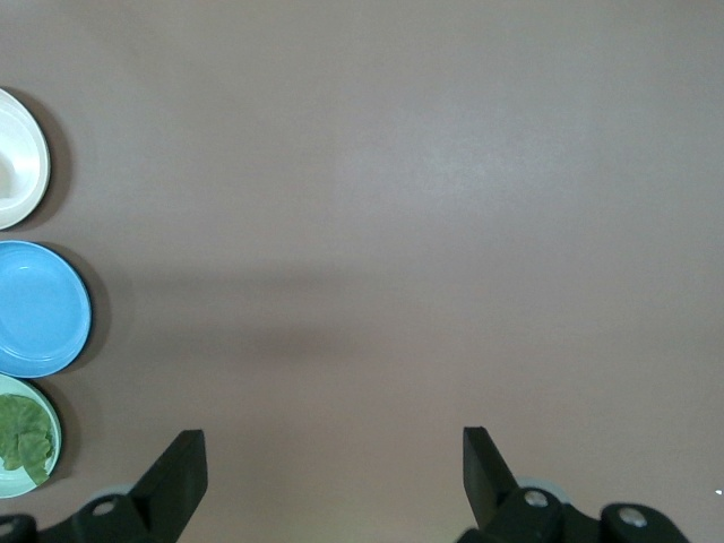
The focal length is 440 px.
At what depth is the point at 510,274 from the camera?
1.972 feet

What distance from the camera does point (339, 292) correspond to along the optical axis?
614 mm

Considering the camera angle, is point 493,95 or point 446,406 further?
point 446,406

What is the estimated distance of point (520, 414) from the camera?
62.8 centimetres

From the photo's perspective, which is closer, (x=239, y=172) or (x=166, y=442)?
(x=239, y=172)

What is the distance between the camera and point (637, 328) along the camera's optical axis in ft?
1.98

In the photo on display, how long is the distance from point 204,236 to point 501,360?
17.85 inches

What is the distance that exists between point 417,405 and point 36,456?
0.56 m

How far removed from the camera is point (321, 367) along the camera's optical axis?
0.63 m

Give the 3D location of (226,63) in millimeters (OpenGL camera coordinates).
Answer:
(-184, 279, -579)

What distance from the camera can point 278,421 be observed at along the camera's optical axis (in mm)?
644

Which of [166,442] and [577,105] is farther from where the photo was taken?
[166,442]

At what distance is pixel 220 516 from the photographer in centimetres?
66.9

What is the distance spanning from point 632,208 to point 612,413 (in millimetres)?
290

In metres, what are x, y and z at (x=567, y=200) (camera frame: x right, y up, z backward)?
(0.272, 0.097, -0.585)

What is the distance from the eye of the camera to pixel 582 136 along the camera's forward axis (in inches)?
22.53

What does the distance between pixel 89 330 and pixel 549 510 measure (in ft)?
2.29
